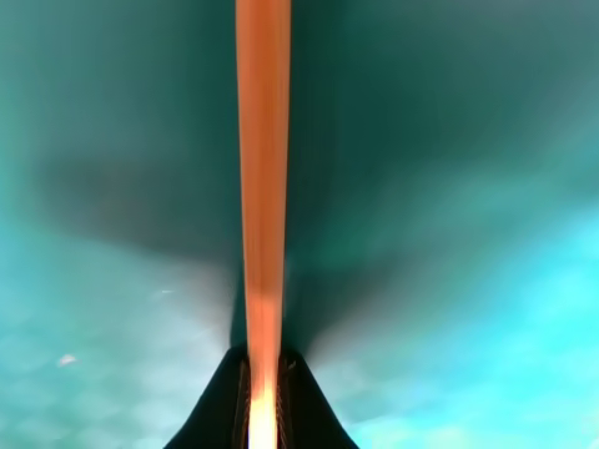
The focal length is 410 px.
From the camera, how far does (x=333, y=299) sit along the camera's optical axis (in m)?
0.083

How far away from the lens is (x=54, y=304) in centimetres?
8.5

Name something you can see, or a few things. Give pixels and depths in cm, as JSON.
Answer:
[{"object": "wooden stick", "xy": [262, 187], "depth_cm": 6.8}, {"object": "teal tray", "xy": [0, 311], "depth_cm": 8.7}]

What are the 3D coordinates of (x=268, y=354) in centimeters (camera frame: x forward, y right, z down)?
(8.6, -0.7, 2.8)

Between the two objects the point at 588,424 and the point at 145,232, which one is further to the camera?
the point at 588,424

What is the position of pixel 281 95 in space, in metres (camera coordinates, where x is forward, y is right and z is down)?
(0.062, -0.003, -0.020)

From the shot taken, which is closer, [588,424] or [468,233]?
[468,233]

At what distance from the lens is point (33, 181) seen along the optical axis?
0.231ft

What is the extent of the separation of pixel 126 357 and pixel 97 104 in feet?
0.196

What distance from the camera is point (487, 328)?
8.9 centimetres

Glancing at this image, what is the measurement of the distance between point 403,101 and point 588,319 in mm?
62

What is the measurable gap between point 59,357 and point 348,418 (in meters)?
0.073

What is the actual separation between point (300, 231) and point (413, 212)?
0.020m

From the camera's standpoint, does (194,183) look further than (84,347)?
No

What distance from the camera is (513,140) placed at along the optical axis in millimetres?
67

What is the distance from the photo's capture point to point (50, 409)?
0.104 meters

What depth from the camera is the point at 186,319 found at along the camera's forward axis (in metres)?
0.086

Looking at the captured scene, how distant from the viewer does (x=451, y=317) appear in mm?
87
